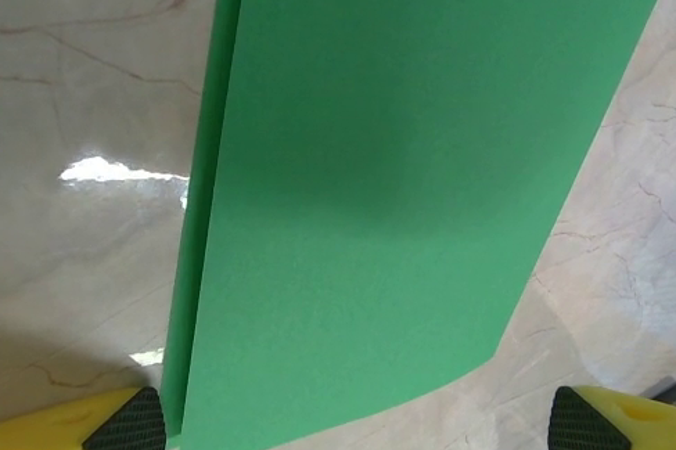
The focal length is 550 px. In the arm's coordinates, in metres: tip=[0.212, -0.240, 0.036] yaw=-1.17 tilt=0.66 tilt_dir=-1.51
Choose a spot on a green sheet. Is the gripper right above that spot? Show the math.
Green sheet: at (438, 28)
Going straight down, the gripper lands at: (291, 339)
Offset right in the picture ≈ 0.030 m
Offset up in the picture ≈ 0.055 m
Picture right, in the arm's axes = (cos(yaw), sin(yaw)) = (cos(-1.17), sin(-1.17)) = (0.390, -0.921)
Picture up, in the arm's axes = (-sin(yaw), cos(yaw)) = (0.921, 0.390)
Move = offset right * picture right + offset up * picture up = 0.030 * (0.390, -0.921) + 0.055 * (0.921, 0.390) = (0.062, -0.006) m
Target = tip + move = (0.212, -0.240) + (0.062, -0.006) = (0.274, -0.246) m
Length of the move = sqrt(0.062^2 + (-0.006)^2) = 0.062 m
Lined up (within 0.02 m)? 0.062 >= 0.02, so no
